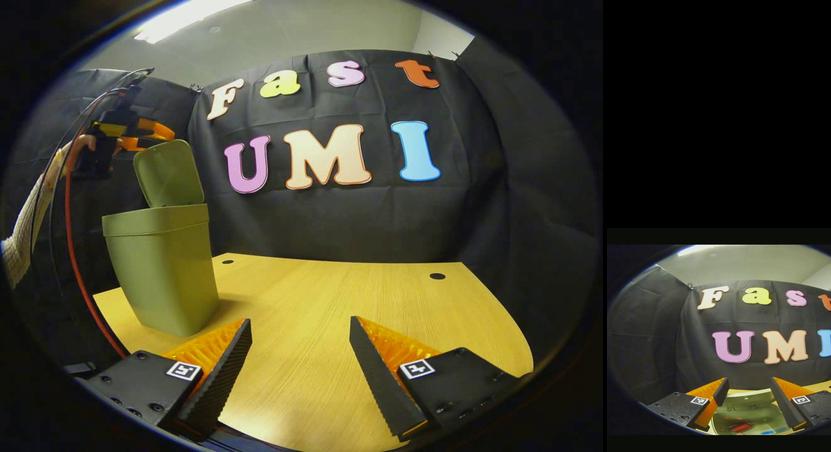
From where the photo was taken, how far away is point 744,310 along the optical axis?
0.761 meters

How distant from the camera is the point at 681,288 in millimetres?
870

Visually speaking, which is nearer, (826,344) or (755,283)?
(826,344)

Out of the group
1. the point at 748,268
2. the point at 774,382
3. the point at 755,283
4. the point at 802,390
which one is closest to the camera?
the point at 802,390

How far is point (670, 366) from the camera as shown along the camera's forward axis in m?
0.888

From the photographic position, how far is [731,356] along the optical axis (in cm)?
76.4

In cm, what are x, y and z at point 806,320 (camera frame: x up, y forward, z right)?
(19.5, 55.1, 70.5)

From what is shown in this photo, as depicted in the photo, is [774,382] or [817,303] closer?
[774,382]

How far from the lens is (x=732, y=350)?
2.504 feet

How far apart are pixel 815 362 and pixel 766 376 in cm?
45.8

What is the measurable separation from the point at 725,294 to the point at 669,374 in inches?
41.23

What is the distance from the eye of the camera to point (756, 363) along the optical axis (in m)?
0.693

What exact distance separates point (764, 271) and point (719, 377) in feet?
7.529

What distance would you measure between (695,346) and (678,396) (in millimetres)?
822

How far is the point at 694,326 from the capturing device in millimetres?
897

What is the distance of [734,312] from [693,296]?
527 millimetres

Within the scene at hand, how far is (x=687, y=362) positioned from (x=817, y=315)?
4.332 feet

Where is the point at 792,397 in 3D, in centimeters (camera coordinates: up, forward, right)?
(-6.4, 5.6, 6.3)

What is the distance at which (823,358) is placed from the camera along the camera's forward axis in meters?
0.445

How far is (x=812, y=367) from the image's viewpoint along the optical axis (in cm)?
49.8

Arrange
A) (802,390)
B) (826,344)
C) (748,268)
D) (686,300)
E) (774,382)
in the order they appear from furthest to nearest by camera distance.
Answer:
(748,268) → (686,300) → (826,344) → (774,382) → (802,390)

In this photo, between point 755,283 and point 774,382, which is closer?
point 774,382

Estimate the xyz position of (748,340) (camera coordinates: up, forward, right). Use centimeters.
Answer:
(-0.1, 72.1, 22.1)
